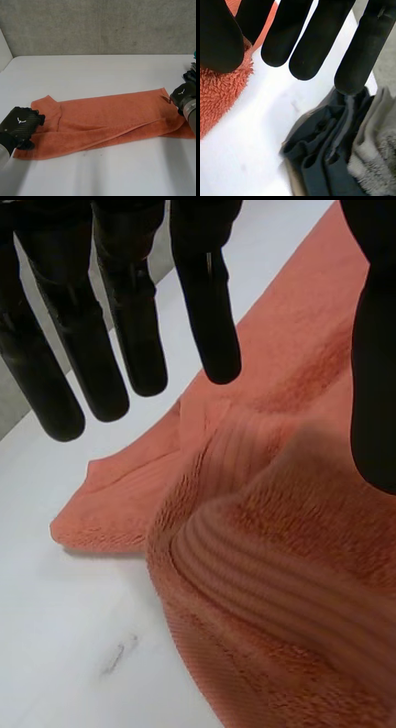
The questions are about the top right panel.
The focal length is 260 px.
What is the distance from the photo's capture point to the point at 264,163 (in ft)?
0.87

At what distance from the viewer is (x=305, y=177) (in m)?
0.26

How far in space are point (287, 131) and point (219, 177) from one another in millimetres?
111

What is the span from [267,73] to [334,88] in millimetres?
176

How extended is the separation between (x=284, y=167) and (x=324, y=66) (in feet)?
0.65

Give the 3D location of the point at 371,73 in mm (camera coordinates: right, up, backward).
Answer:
(181, 60, -657)

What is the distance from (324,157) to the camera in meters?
0.26

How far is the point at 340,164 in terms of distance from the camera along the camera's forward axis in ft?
0.84

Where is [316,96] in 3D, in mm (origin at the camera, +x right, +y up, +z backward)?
(27, 2, -383)

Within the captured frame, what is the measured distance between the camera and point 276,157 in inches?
11.15

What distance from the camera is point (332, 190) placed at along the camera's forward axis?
0.26m

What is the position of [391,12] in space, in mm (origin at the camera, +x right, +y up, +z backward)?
(43, 40, -121)

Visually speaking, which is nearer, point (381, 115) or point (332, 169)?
point (332, 169)

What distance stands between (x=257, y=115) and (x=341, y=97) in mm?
160

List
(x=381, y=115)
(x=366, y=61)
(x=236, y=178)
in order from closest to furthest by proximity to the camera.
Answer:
(x=366, y=61)
(x=236, y=178)
(x=381, y=115)

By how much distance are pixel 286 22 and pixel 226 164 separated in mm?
148

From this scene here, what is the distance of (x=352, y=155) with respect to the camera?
0.27m

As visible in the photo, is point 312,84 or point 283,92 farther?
point 312,84

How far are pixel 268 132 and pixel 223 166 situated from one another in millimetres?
71

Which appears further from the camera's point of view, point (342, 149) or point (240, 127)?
point (342, 149)

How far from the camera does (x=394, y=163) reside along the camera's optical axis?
26.5 centimetres

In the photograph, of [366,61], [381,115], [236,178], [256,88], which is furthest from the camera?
[381,115]

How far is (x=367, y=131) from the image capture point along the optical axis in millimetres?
289
